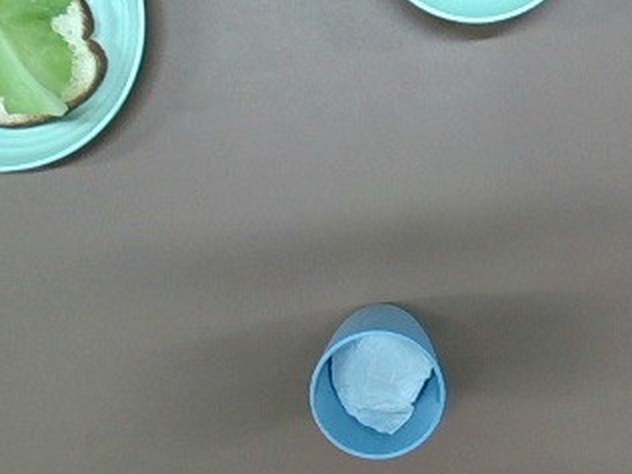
Question: I'd like the distance from the camera to the spot at pixel <403, 251>. Tell me briefly.
Answer: Its depth is about 539 millimetres.

Question: Distance, the spot at pixel <403, 251> to the spot at pixel <505, 73>? Tell me briefly.
Answer: About 140 millimetres apart.

Question: Is the spot at pixel <505, 73> more in the foreground than the spot at pixel <75, 403>? (Y/N)
Answer: Y.

